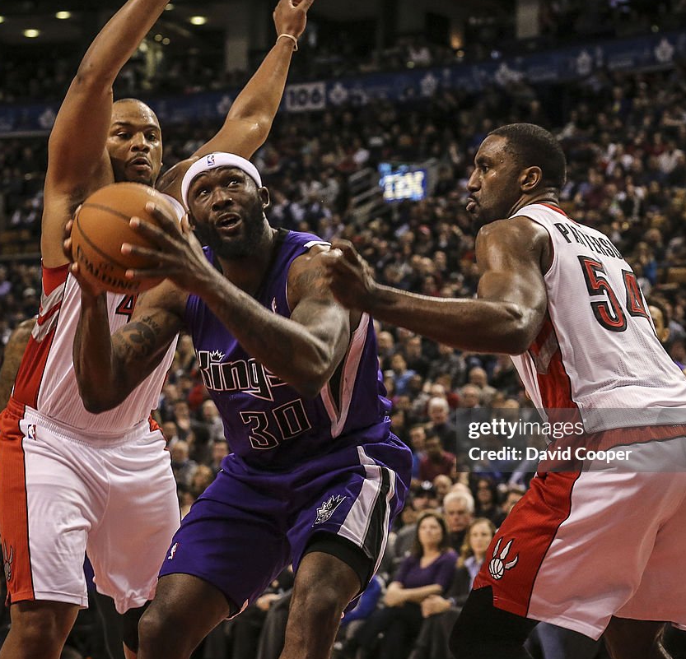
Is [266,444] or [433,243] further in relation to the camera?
[433,243]

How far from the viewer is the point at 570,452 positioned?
3.64 meters

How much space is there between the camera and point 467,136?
22.3 meters

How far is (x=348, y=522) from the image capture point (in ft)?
12.4

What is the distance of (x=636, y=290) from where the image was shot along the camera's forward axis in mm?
3889

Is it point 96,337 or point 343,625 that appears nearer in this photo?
point 96,337

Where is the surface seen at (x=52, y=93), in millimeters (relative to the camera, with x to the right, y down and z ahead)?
(-6827, -5554, 28219)

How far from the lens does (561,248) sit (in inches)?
145

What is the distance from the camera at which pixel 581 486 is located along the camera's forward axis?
11.6 feet

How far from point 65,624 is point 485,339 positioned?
189 centimetres

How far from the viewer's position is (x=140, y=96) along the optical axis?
89.5 ft

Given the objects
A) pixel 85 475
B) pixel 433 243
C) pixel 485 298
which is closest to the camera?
pixel 485 298

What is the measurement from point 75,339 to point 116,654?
2195mm

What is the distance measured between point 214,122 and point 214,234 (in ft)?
73.8

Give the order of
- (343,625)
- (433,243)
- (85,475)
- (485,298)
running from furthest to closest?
(433,243), (343,625), (85,475), (485,298)

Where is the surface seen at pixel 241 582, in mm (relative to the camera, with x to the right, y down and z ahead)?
(-326, 816, 3883)

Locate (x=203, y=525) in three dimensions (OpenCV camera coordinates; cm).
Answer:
(-46, 64, 396)

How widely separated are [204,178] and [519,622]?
1.71m

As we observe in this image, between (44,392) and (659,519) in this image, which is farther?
(44,392)

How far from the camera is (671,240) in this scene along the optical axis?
15.3 m

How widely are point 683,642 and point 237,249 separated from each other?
5119 millimetres

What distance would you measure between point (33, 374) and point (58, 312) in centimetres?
25

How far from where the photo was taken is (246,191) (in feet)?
12.9
